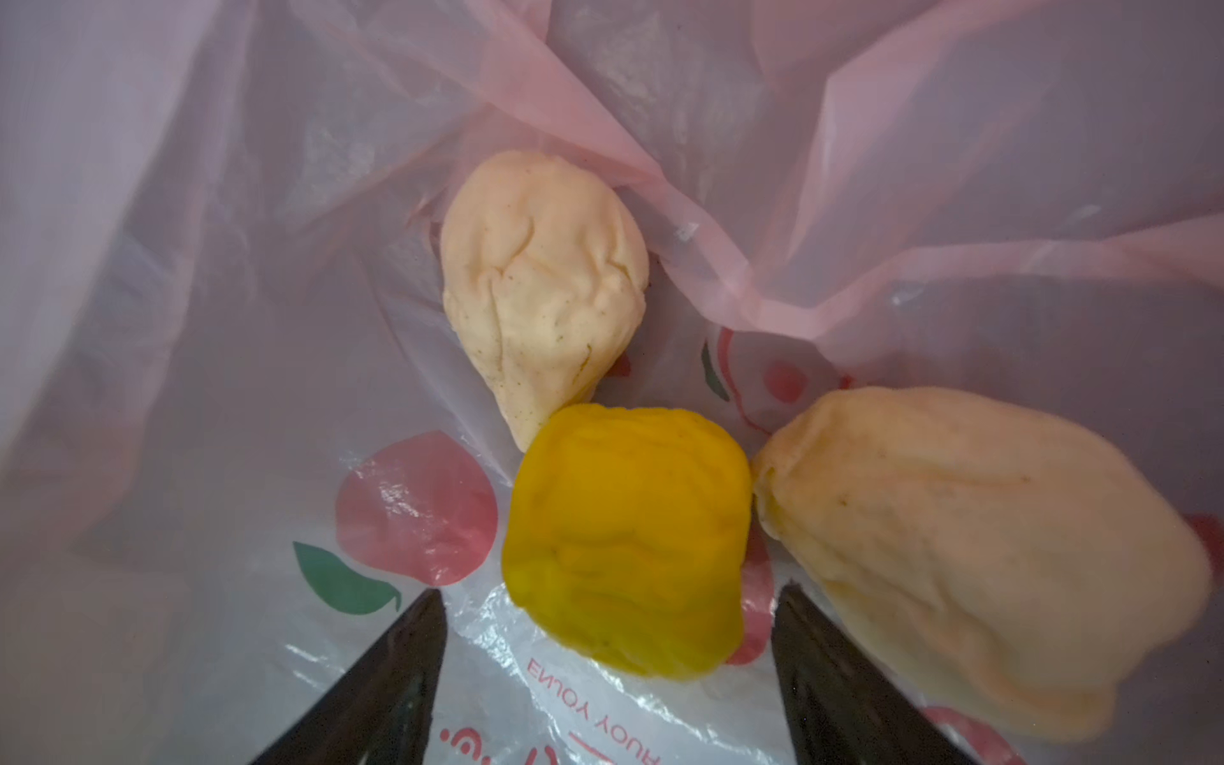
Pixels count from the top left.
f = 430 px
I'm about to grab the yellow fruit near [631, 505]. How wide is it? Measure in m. 0.063 meters
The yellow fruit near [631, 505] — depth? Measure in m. 0.109 meters
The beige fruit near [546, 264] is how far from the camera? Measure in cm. 12.2 centimeters
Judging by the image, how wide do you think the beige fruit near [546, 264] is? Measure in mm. 64 millimeters
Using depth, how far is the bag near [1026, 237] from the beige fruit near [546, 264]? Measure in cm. 15.8 centimeters
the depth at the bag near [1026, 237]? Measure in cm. 14.2 centimeters
